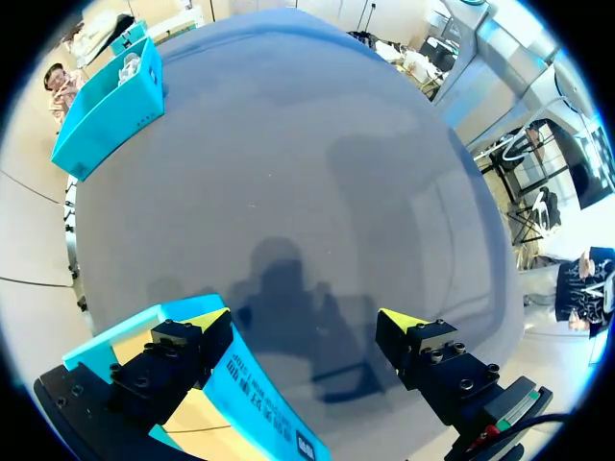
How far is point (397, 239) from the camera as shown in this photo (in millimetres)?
303

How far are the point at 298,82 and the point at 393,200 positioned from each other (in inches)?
12.86

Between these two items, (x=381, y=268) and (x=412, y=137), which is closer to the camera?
(x=381, y=268)

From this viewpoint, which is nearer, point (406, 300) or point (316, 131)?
point (406, 300)

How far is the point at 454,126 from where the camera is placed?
0.572 metres

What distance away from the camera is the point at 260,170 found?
304mm

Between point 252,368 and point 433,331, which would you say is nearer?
point 433,331

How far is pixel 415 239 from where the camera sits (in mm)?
306

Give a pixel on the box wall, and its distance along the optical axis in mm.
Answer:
(264,402), 179 mm

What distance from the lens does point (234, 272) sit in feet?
0.889

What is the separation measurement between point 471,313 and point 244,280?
17.23 inches

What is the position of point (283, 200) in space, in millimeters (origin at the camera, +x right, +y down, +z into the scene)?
(-32, -52, 298)

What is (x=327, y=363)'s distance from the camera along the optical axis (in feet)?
0.840

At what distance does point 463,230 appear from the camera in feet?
1.057

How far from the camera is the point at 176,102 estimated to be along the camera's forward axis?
1.062 ft

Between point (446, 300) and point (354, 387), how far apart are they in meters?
0.221

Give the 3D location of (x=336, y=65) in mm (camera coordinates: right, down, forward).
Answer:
(80, -436, 384)

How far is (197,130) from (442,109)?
0.906 meters
